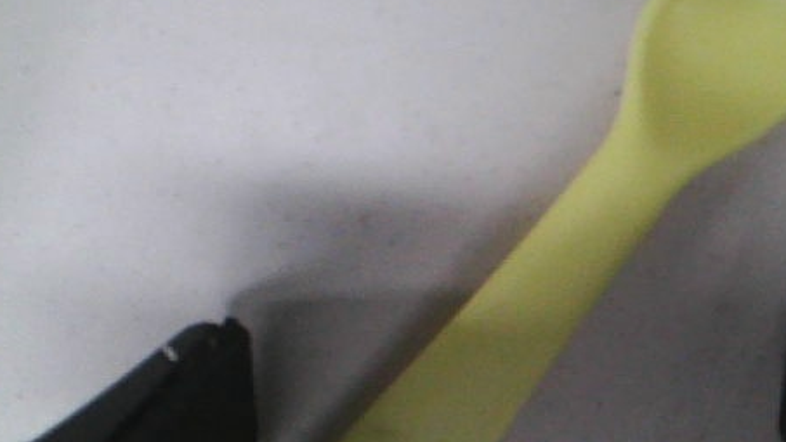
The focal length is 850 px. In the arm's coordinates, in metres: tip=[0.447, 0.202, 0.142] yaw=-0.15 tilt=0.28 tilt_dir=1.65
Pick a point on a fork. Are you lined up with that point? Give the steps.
Fork: pixel (755, 9)
Going straight down, the gripper lands at: (520, 375)
Offset right in the image ~ 0.033 m
Offset up in the image ~ 0.049 m
Image right, in the arm's axes = (cos(yaw), sin(yaw)) = (cos(-0.15), sin(-0.15)) = (0.989, -0.149)
Image up, in the arm's axes = (-sin(yaw), cos(yaw)) = (0.149, 0.989)
Move = offset right * image right + offset up * image up = 0.033 * (0.989, -0.149) + 0.049 * (0.149, 0.989) = (0.040, 0.044) m
Goal = tip + move = (0.447, 0.202) + (0.040, 0.044) = (0.487, 0.246) m
Length of the move = sqrt(0.040**2 + 0.044**2) = 0.059 m
Lined up (within 0.02 m)? 0.059 >= 0.02, so no
